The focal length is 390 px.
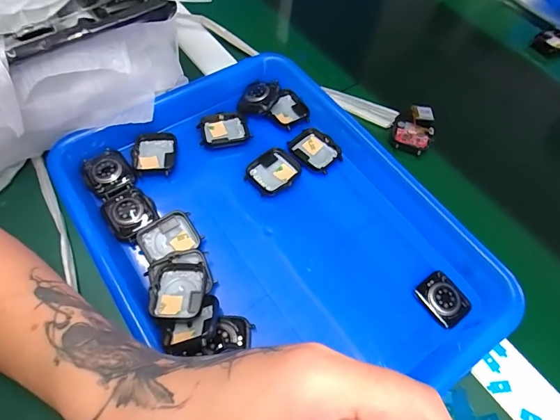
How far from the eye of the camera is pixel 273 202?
339 mm

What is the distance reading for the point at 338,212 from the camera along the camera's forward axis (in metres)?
0.34

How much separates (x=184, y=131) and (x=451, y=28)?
2.31m

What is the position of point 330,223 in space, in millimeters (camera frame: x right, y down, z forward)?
(44, 12, 337)

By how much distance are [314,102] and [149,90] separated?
160 millimetres

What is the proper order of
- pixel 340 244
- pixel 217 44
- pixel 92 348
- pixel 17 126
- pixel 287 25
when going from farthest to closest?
pixel 287 25 → pixel 217 44 → pixel 340 244 → pixel 17 126 → pixel 92 348

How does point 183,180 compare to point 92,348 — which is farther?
point 183,180

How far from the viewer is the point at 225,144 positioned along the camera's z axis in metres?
0.36

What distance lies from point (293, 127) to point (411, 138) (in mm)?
116

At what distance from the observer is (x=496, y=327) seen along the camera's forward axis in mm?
274

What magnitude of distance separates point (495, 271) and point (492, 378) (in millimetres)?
78

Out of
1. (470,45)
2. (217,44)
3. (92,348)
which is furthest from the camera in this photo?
(470,45)

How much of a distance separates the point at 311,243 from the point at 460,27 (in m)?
2.32

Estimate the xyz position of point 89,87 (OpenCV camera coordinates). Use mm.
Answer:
(-158, -102, 323)

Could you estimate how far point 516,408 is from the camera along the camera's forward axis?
0.27 metres

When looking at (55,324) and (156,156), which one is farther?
(156,156)

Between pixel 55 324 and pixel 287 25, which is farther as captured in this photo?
pixel 287 25

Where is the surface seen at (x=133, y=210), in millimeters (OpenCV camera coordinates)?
(-121, 0, 320)

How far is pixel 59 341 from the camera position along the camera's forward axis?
167 millimetres

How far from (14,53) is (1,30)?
16mm

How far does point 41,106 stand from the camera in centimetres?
31.2

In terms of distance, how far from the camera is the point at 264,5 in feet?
2.74

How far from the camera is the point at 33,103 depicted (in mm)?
307
